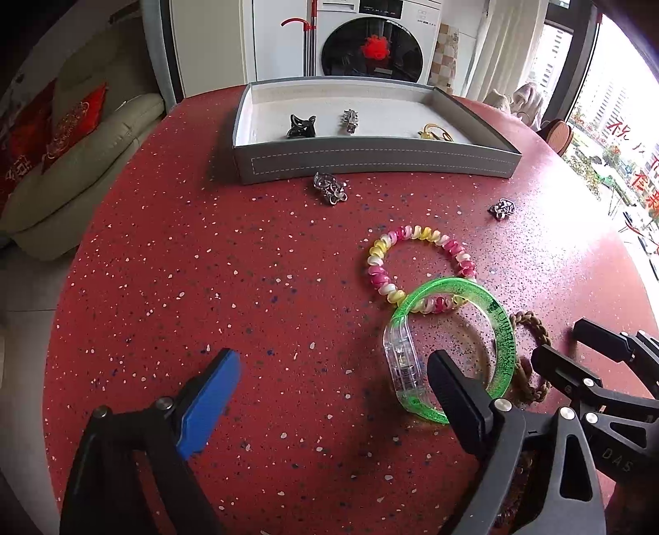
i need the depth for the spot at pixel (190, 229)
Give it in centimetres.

16.4 centimetres

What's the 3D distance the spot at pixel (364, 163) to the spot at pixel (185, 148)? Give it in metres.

0.207 metres

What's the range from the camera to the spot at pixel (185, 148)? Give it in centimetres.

22.9 centimetres

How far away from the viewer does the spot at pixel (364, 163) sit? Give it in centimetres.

19.1 centimetres

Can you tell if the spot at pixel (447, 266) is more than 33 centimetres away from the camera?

No

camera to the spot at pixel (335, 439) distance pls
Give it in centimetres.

10.3 centimetres

